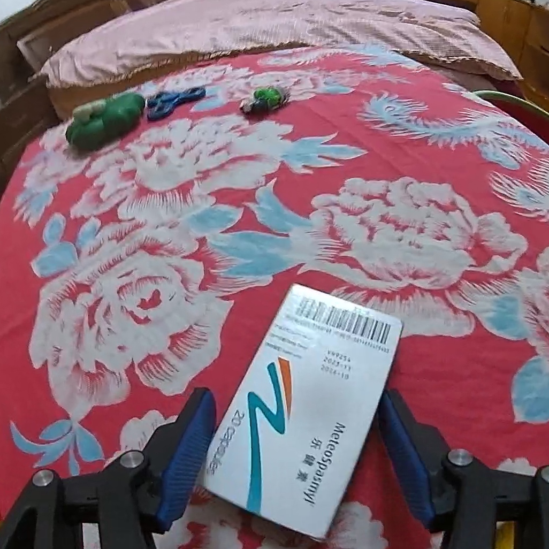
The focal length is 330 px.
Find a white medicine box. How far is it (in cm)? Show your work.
Location: (310, 411)
Edges: (240, 382), (367, 434)
Size in the image = √((367 - 240)² + (434 - 382)²) = 137 px
Physical size ≈ 4.9 cm
Depth = focal length · physical size / size in the image = 330 · 4.9 / 137 = 11.8 cm
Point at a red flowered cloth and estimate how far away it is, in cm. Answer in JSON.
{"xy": [358, 132], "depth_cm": 23.3}
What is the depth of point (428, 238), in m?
0.17
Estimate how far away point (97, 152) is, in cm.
25.2
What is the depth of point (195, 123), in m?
0.26
